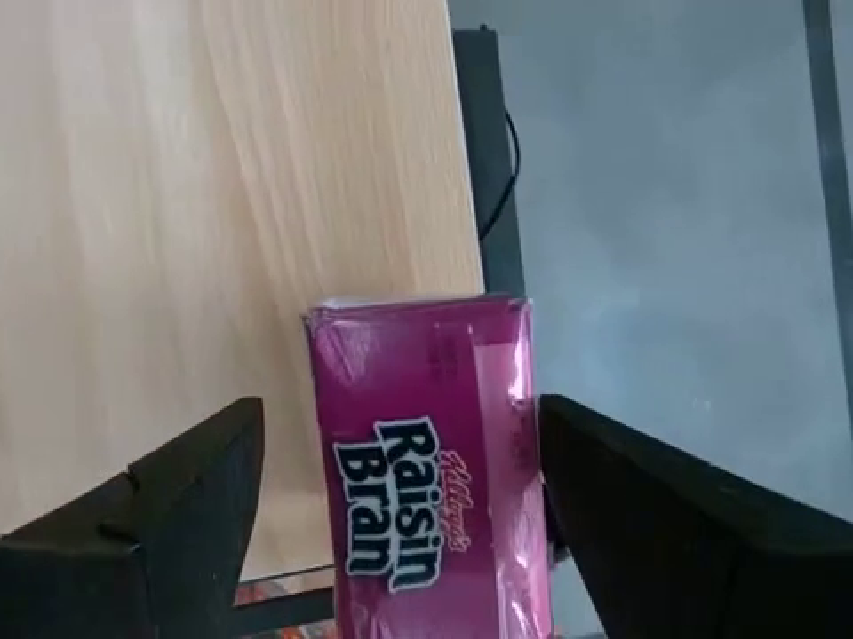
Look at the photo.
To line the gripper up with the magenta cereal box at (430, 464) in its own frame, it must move 0.003 metres down.
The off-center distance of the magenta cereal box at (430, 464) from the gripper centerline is 0.003 metres to the right.
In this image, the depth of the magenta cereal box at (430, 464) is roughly 0.101 metres.
